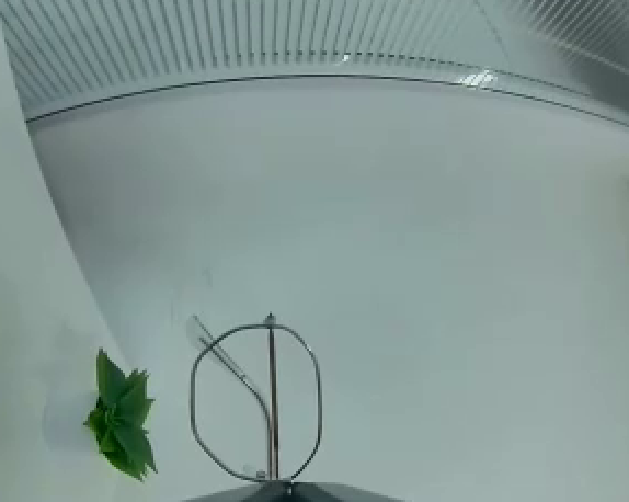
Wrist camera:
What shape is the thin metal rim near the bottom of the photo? It is a rounded loop, like an oval with slightly flattened sides.
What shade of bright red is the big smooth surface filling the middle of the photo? It's not red; it's pale grey-white
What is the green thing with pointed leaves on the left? A plant
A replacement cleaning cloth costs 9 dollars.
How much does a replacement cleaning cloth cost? 9 dollars
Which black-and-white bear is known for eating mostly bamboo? The giant panda eats mostly bamboo.
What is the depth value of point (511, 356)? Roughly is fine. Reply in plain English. I'd estimate 79 centimeters.
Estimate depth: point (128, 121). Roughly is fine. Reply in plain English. About 61 centimeters from the camera.
